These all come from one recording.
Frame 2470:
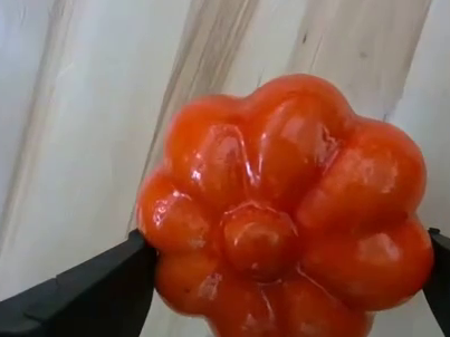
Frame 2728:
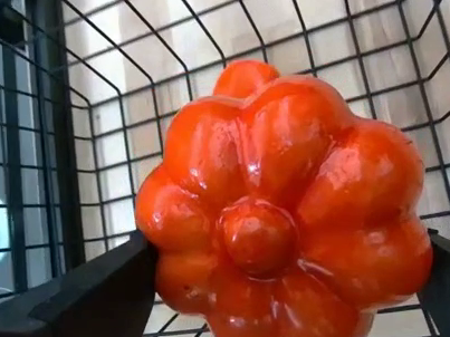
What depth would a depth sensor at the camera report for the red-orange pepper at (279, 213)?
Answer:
84 millimetres
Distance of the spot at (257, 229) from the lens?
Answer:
82 millimetres
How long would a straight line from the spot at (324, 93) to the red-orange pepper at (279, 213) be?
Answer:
31 millimetres
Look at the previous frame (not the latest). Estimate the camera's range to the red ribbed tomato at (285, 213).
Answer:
85 millimetres
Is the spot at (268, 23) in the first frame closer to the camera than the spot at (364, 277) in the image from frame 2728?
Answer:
no
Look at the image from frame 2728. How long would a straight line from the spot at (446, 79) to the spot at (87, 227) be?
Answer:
258 millimetres
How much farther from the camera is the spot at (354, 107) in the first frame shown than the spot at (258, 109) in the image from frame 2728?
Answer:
43 millimetres
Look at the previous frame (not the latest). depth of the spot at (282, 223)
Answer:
83 millimetres
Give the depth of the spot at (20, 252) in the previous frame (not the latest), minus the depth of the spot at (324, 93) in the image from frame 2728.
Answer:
74 millimetres
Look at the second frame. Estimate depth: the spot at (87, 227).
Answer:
276 millimetres
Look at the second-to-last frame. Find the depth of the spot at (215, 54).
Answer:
141 millimetres
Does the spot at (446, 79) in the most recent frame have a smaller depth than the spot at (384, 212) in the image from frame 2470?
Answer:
no
